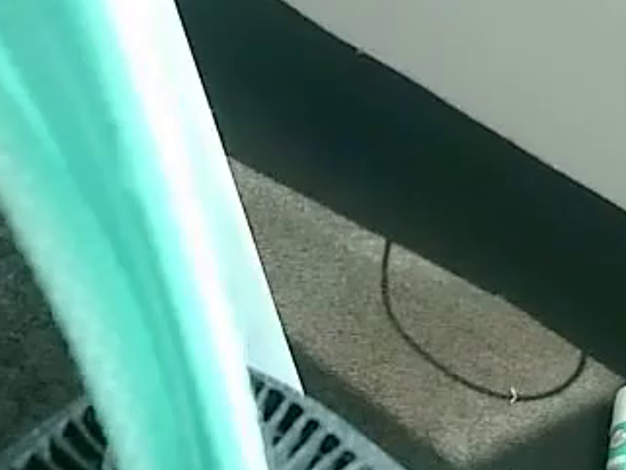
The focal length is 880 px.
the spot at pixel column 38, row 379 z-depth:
33 cm
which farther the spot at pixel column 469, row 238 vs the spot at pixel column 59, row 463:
The spot at pixel column 469, row 238
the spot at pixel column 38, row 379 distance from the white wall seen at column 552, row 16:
30 cm
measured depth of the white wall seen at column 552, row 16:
45 cm
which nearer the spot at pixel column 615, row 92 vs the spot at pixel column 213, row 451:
The spot at pixel column 213, row 451
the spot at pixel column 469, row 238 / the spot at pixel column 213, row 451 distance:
38 cm
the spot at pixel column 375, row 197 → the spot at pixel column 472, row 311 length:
8 cm
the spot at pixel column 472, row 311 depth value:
43 cm
